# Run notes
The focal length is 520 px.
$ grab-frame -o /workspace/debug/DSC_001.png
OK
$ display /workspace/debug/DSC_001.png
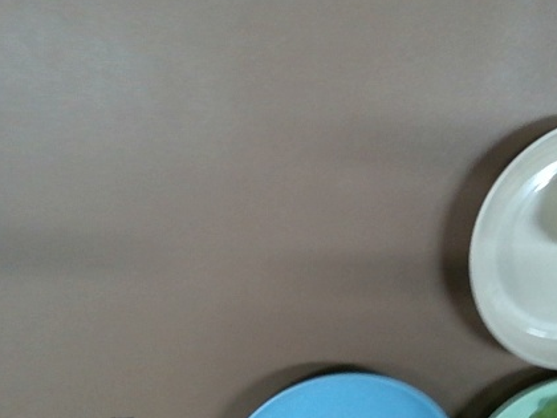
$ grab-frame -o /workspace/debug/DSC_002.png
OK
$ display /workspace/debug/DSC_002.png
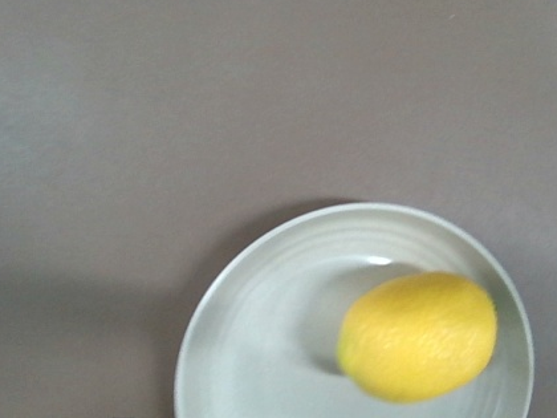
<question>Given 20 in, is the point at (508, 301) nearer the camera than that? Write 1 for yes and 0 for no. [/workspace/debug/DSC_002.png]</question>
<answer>1</answer>
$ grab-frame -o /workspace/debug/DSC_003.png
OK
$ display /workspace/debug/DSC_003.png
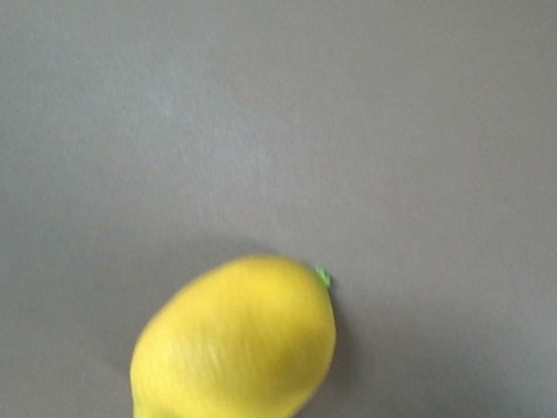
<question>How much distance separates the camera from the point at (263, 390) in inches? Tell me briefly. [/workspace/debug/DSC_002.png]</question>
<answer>Depth: 10.9 in.</answer>
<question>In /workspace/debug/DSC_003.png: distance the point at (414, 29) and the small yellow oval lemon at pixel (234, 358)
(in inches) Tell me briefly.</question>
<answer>Straight line: 6.5 in.</answer>
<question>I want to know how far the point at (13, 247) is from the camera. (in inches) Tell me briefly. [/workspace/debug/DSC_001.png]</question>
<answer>15.0 in from the camera.</answer>
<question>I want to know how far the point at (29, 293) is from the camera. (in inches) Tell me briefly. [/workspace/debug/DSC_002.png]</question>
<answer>Looks like 10.7 in.</answer>
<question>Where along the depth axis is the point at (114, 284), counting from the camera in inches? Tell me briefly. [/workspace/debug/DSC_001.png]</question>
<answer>Around 15.3 in.</answer>
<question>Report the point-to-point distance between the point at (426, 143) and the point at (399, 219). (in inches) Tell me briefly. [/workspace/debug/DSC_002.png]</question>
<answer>About 2.0 in apart.</answer>
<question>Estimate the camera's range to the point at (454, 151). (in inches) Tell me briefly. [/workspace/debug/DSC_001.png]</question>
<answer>About 14.8 in from the camera.</answer>
